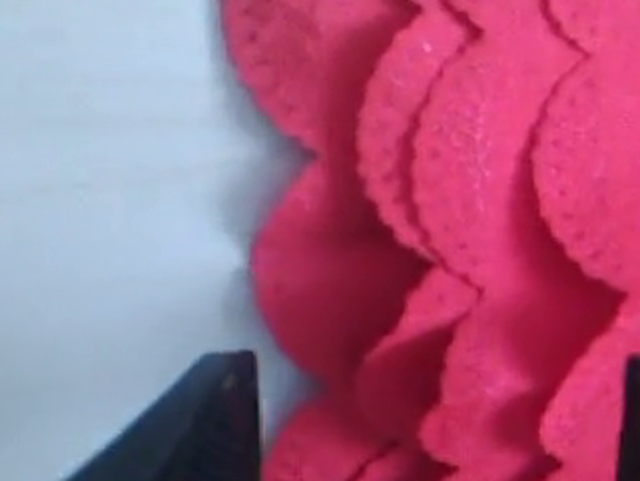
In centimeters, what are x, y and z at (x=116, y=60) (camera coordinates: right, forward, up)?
(-2.5, 12.7, 2.3)

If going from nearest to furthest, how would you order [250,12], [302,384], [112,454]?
[112,454] → [250,12] → [302,384]

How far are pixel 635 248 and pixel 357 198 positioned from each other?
4.7cm

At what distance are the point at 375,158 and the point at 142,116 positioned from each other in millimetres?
31

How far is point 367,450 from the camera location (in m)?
0.149

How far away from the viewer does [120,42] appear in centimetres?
12.6

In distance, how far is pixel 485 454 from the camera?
0.485ft

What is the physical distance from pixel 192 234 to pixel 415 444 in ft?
0.147

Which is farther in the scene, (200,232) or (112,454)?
(200,232)

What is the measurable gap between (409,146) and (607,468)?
63 millimetres

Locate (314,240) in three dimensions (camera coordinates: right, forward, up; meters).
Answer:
(-0.001, 0.138, 0.000)

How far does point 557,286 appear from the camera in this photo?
0.145 m

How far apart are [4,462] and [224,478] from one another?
0.160 feet

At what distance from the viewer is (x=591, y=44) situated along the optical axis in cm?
14.0

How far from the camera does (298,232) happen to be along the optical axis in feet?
0.453

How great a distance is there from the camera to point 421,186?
0.136 metres

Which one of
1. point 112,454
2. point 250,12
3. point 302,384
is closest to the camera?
point 112,454

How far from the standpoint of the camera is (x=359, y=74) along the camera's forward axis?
13.3 cm

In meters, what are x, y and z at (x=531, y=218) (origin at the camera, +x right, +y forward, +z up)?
(0.031, 0.143, 0.003)

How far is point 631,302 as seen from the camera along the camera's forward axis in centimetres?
15.2

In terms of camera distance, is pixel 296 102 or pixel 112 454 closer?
pixel 112 454

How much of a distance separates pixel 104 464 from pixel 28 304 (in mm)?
47
